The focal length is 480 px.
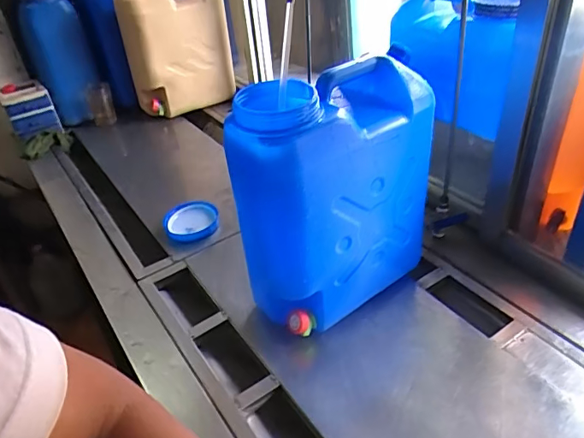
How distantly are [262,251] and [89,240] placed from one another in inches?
20.28

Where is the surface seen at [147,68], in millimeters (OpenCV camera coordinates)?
(-450, -467, 1490)

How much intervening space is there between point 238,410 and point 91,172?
912 mm

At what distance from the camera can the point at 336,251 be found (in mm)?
713

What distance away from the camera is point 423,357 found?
0.777 meters

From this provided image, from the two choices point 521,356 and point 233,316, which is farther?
point 233,316

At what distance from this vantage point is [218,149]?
1350mm

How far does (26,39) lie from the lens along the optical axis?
1.403 metres

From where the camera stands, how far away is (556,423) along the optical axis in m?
0.676

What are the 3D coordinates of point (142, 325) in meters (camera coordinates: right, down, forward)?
(-0.280, 0.199, 0.896)

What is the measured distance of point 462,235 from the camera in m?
1.011

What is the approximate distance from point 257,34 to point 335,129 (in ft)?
3.267

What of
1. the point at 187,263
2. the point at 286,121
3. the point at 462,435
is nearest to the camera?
the point at 286,121

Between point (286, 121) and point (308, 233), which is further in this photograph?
point (308, 233)

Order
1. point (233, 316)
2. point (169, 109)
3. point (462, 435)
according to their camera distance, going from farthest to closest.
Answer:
1. point (169, 109)
2. point (233, 316)
3. point (462, 435)

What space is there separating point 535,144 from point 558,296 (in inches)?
10.92

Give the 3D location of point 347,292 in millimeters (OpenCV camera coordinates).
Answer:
(93, 124, 800)

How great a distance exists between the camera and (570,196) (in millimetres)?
942

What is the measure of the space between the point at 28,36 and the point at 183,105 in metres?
0.482

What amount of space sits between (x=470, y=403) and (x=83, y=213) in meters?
0.949

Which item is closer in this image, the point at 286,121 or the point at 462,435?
the point at 286,121

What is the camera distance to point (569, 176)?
0.910 meters

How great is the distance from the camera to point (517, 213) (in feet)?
2.997
